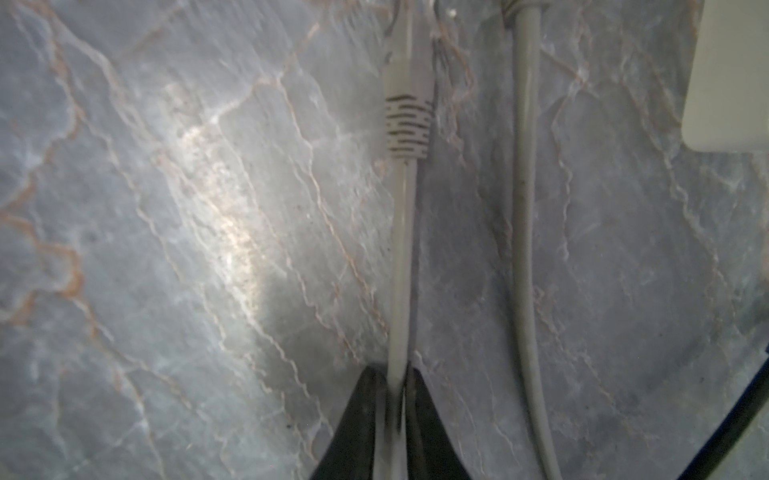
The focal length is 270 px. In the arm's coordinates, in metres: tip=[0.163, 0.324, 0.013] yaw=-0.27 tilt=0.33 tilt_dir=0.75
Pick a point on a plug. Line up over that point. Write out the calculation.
Plug: pixel (405, 120)
Where the gripper would land: (385, 384)
Gap right in the picture ~ 0.005 m
Gap up in the picture ~ 0.081 m
Picture right, in the arm's axes = (cos(yaw), sin(yaw)) = (cos(-0.27), sin(-0.27)) = (0.964, -0.267)
Picture up, in the arm's axes = (-sin(yaw), cos(yaw)) = (0.267, 0.964)
Move = gap right * picture right + gap up * picture up = 0.005 * (0.964, -0.267) + 0.081 * (0.267, 0.964) = (0.026, 0.077) m
Target = tip + move = (0.163, 0.324) + (0.026, 0.077) = (0.189, 0.401) m
Distance to move = sqrt(0.026**2 + 0.077**2) = 0.081 m
Already lined up (within 0.02 m)? 0.081 >= 0.02, so no
